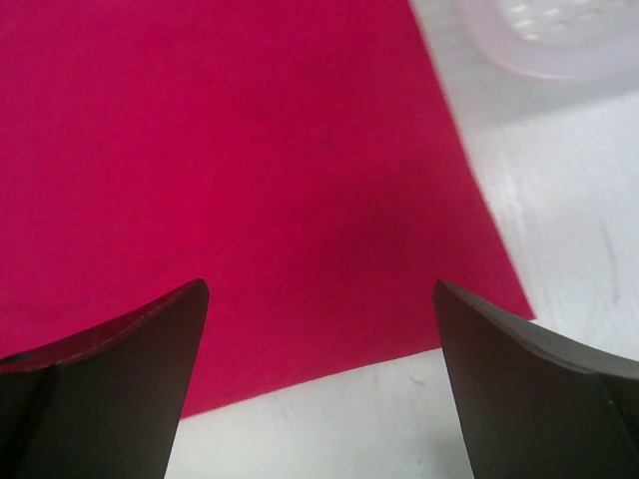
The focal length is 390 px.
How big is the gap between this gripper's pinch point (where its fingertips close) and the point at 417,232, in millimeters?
134

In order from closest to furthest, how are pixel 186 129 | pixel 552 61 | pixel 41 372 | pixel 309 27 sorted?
1. pixel 41 372
2. pixel 552 61
3. pixel 309 27
4. pixel 186 129

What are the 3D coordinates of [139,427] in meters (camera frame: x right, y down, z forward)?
(-0.045, 0.045, 0.096)

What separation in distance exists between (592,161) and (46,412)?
0.28m

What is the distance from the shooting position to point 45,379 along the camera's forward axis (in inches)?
2.52

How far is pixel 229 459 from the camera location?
32.4 cm

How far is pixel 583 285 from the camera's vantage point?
0.24m

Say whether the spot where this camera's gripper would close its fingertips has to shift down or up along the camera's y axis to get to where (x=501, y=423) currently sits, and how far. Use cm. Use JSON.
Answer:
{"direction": "down", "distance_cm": 2.5}

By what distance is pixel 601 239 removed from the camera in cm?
23.3

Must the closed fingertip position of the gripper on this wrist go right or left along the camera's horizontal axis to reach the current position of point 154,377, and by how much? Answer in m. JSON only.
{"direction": "left", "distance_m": 0.043}

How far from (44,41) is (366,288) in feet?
1.15

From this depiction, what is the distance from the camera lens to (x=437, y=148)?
25.4cm

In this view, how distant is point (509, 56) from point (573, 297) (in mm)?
154

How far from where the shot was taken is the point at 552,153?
0.774 feet

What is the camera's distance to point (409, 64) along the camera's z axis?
0.832 ft

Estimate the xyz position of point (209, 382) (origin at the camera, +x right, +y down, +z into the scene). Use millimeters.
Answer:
(-92, 114, 321)

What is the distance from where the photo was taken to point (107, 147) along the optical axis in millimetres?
327

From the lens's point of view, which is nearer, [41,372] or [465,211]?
[41,372]

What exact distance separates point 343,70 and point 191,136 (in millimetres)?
127

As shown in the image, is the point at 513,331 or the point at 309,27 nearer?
the point at 513,331

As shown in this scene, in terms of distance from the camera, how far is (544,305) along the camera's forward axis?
0.24 metres

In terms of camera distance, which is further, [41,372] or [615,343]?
[615,343]

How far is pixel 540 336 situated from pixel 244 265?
0.24 metres

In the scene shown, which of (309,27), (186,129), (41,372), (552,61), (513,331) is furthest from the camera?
(186,129)

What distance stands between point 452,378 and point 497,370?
0.121 feet

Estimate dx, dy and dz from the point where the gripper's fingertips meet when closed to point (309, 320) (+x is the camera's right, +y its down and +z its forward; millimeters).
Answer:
(-7, 39, 142)

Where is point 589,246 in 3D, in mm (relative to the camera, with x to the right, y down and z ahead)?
(164, 1, 235)
